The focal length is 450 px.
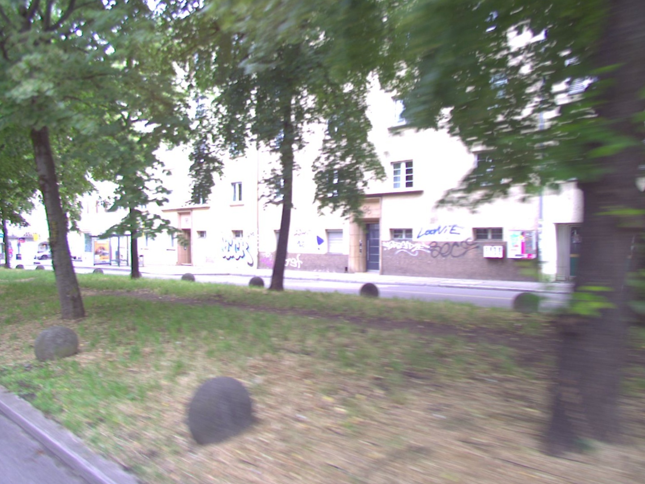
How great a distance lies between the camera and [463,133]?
16.3 ft

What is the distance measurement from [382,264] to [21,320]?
51.7 ft

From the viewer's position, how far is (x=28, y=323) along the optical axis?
7.61 metres

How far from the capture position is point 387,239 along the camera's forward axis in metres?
21.0

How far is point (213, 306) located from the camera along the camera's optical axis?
783 cm

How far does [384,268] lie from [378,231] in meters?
2.14

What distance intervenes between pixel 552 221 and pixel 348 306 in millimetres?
11862

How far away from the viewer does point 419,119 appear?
124 inches

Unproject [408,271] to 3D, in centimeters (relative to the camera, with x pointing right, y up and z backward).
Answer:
(394, -129, -2030)

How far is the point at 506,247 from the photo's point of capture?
17.5m

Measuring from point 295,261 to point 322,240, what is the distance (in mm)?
2324

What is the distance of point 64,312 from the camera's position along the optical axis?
8459mm

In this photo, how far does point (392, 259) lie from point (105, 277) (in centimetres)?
1217

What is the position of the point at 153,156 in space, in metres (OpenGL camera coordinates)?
(-2.62, 1.30, -6.94)

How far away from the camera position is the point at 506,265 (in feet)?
57.3

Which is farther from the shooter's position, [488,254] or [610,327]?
[488,254]

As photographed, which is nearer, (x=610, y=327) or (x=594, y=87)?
(x=594, y=87)

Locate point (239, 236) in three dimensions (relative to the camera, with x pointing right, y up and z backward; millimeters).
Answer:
(-5334, 374, -28738)

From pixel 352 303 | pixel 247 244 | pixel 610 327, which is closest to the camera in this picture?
pixel 610 327

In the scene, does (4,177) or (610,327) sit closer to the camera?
(610,327)

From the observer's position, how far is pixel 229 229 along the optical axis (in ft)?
94.9

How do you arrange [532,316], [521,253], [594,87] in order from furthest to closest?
[521,253]
[532,316]
[594,87]

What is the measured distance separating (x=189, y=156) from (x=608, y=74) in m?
10.4
